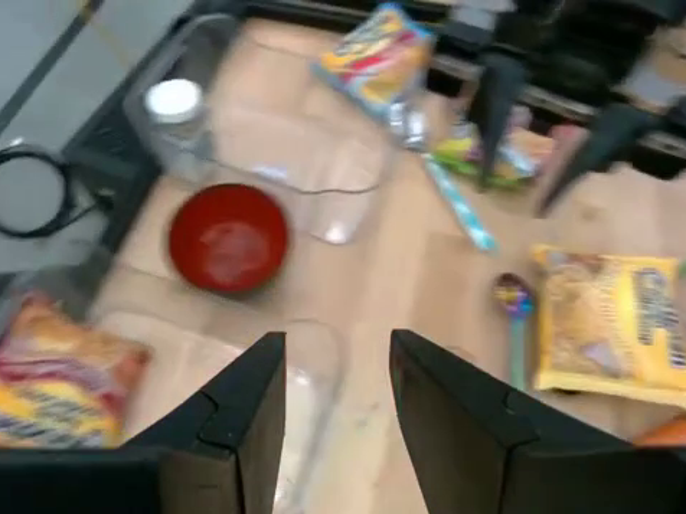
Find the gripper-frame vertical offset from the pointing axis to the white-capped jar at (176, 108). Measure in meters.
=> 0.044 m up
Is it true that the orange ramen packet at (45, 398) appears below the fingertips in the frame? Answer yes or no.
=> yes
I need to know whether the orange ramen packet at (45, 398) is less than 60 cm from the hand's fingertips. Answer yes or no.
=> yes
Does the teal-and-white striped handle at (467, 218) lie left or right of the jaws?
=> right
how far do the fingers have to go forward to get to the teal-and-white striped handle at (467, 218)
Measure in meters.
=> approx. 0.372 m
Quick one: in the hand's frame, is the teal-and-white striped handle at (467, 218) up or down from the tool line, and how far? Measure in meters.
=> 0.064 m down
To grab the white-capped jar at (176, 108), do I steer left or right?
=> left
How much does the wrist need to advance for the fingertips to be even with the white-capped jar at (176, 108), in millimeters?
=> approx. 349 mm
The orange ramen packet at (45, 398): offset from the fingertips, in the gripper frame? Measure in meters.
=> 0.188 m left, then 0.150 m down, then 0.185 m forward
